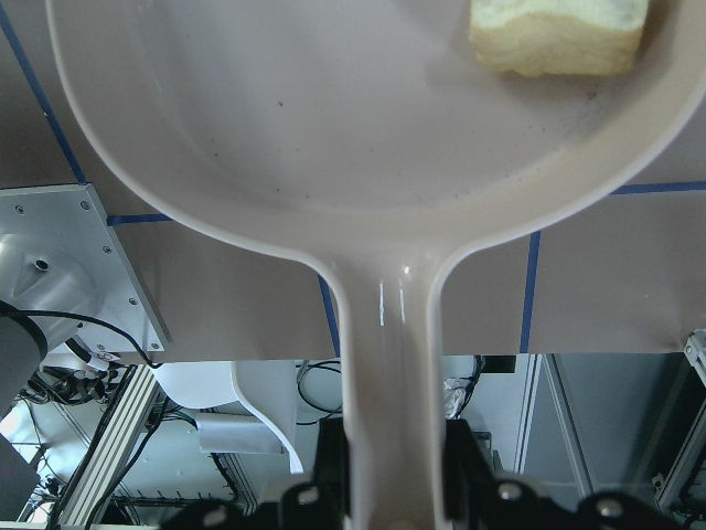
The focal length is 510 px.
> From where this photo was taken, how far away is the spot at [177, 319]?
A. 0.252 m
B. 0.399 m
C. 0.631 m
C. 0.631 m
> Nearer to camera: the spot at [524, 161], or the spot at [499, 306]?
A. the spot at [524, 161]
B. the spot at [499, 306]
A. the spot at [524, 161]
> What distance is the spot at [217, 258] from the camera at?
A. 0.571 m
B. 1.235 m
A. 0.571 m
> In terms of distance to the camera, which is greater: the spot at [605, 113] or the spot at [349, 398]?
A. the spot at [349, 398]
B. the spot at [605, 113]
B. the spot at [605, 113]
> What's the distance from my viewpoint to the spot at [191, 119]?
A. 0.346 m
B. 0.213 m
B. 0.213 m
> How far is the spot at [499, 306] located from the spot at [605, 113]?
A. 0.204 m
B. 0.418 m
B. 0.418 m
